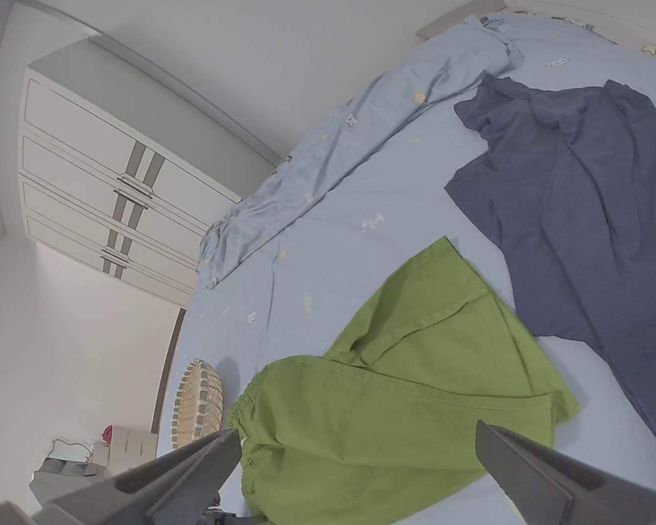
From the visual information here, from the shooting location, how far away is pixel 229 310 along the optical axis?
80.6 cm

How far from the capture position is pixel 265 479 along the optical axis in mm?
303

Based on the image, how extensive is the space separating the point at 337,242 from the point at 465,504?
482mm

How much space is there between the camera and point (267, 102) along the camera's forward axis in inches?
57.49

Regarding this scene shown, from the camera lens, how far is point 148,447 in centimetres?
202.1

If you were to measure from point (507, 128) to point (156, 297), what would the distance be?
2.853 m

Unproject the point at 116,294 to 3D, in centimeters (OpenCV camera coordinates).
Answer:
(-203.6, 22.1, 204.0)

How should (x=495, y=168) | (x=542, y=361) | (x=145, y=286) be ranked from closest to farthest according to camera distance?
(x=542, y=361)
(x=495, y=168)
(x=145, y=286)

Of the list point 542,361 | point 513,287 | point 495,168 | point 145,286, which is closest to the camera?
point 542,361

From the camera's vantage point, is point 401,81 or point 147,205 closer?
point 401,81

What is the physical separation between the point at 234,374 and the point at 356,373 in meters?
0.408

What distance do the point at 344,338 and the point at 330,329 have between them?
6.6 cm

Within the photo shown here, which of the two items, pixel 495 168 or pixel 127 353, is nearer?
pixel 495 168

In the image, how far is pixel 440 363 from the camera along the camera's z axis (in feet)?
0.815

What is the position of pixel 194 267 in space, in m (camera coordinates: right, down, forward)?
(-1.021, 0.013, 1.850)

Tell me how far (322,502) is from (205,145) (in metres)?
1.636

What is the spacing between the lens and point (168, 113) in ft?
4.031

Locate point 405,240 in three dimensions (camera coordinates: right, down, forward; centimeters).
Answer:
(12.4, -3.7, 39.9)

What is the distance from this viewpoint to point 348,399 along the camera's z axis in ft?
0.985

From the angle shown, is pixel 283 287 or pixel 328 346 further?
pixel 283 287

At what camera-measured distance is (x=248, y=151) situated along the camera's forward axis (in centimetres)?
162.3

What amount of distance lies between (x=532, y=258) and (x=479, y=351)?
11.9cm

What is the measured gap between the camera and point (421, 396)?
0.244 metres
